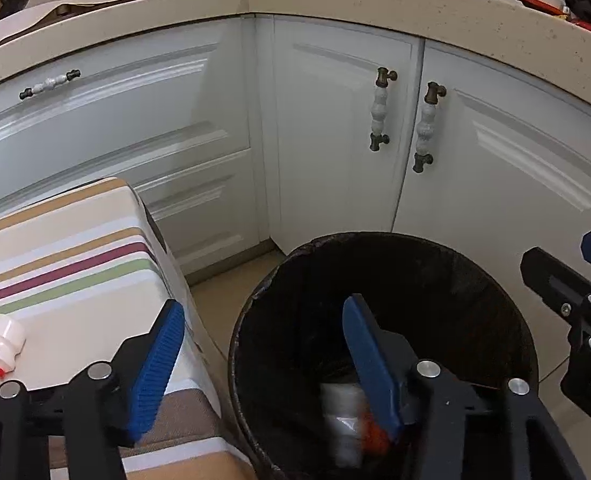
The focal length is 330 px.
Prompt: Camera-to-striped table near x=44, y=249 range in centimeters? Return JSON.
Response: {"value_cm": 22.0}

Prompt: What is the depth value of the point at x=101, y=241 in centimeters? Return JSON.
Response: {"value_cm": 22.9}

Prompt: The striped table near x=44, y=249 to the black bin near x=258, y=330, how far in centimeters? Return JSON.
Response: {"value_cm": 20.2}

